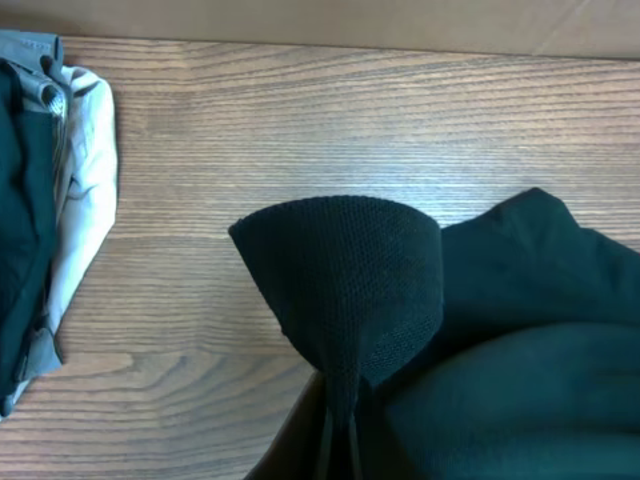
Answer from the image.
| depth at the point at (x=44, y=395) (centimeters) | 32.7 |
| range to the point at (x=272, y=395) (centimeters) | 32.9 |
| the point at (x=207, y=70) compared to the point at (x=495, y=411), nearer | point at (x=495, y=411) |
| the point at (x=134, y=334) camera distance (centimeters) | 33.4 |
